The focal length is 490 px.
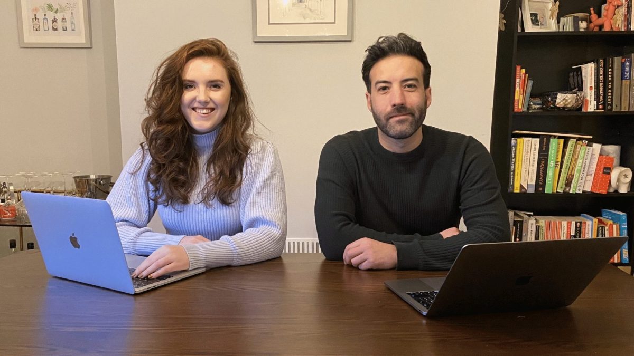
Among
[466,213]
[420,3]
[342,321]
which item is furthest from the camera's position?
[420,3]

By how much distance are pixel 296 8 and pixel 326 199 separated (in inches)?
52.9

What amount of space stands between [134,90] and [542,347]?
7.54ft

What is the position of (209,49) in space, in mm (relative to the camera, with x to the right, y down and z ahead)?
(-341, -408, 1543)

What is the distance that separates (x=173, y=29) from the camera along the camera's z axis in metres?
2.48

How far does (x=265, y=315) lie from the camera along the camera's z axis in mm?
921

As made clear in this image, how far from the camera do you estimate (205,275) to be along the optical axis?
1182 millimetres

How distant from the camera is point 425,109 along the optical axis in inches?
62.5

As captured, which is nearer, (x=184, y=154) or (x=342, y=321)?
(x=342, y=321)

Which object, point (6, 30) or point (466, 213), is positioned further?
point (6, 30)

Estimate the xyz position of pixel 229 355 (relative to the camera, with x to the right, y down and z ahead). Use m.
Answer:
(-0.14, 0.28, 0.76)

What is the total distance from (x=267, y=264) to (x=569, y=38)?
2.26 meters

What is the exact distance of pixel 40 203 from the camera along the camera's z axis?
1066 millimetres

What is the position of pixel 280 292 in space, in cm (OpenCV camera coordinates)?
(-8, 25, 105)

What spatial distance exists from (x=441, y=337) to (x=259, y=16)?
2023 millimetres

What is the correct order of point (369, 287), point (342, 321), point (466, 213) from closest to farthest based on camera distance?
point (342, 321) → point (369, 287) → point (466, 213)

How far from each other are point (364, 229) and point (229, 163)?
46 cm

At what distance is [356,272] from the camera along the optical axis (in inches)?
47.5

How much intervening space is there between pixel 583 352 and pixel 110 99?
2.75m

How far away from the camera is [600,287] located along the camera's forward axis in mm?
1100

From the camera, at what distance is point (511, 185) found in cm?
254

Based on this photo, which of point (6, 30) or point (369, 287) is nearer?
point (369, 287)

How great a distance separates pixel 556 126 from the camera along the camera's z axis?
2.77m
